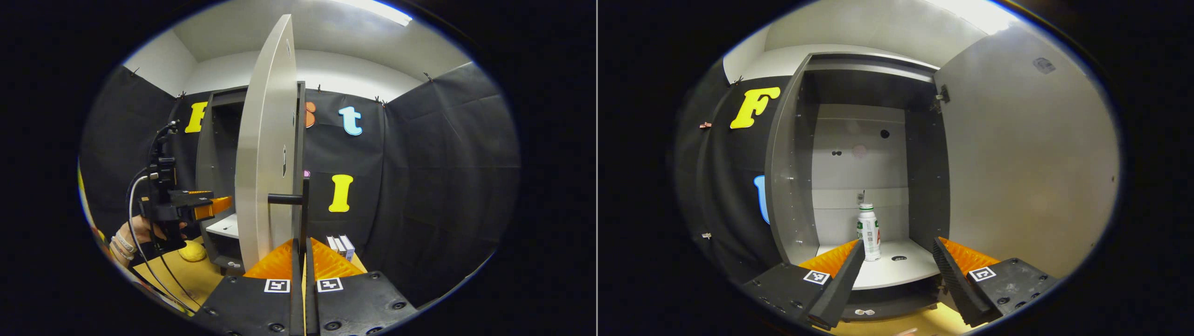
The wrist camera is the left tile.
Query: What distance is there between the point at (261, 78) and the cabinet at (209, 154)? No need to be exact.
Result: About 488 millimeters, straight-line.
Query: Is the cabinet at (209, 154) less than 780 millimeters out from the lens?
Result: Yes
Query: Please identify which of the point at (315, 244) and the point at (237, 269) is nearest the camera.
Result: The point at (315, 244) is nearer the lens.
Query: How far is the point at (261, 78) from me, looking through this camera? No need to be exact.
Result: The point at (261, 78) sits about 114 millimeters away.
